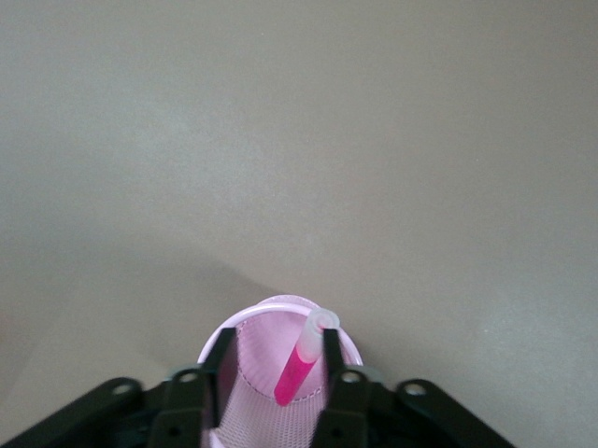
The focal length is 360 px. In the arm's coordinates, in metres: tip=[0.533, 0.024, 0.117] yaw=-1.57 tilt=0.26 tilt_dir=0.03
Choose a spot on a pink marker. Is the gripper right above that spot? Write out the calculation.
Pink marker: at (301, 369)
Where the gripper would land: (290, 335)
Gap right in the image ≈ 0.010 m
Gap up in the image ≈ -0.008 m
Image right, in the arm's axes = (cos(yaw), sin(yaw)) = (cos(-1.57), sin(-1.57)) = (0.001, -1.000)
Image up, in the arm's axes = (-sin(yaw), cos(yaw)) = (1.000, 0.001)
Move = gap right * image right + gap up * image up = 0.010 * (0.001, -1.000) + (-0.008) * (1.000, 0.001) = (-0.008, -0.010) m
Goal = tip + move = (0.533, 0.024) + (-0.008, -0.010) = (0.525, 0.014) m
Distance to move = sqrt((-0.008)^2 + (-0.010)^2) = 0.013 m
Lined up (within 0.02 m)? 0.013 < 0.02, so yes
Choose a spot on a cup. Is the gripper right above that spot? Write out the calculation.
Cup: at (257, 378)
Where the gripper would land: (290, 335)
Gap right in the image ≈ -0.025 m
Gap up in the image ≈ -0.031 m
Image right, in the arm's axes = (cos(yaw), sin(yaw)) = (cos(-1.57), sin(-1.57)) = (0.001, -1.000)
Image up, in the arm's axes = (-sin(yaw), cos(yaw)) = (1.000, 0.001)
Move = gap right * image right + gap up * image up = -0.025 * (0.001, -1.000) + (-0.031) * (1.000, 0.001) = (-0.031, 0.025) m
Goal = tip + move = (0.533, 0.024) + (-0.031, 0.025) = (0.502, 0.049) m
Distance to move = sqrt((-0.031)^2 + 0.025^2) = 0.040 m
Lined up (within 0.02 m)? 0.040 >= 0.02, so no
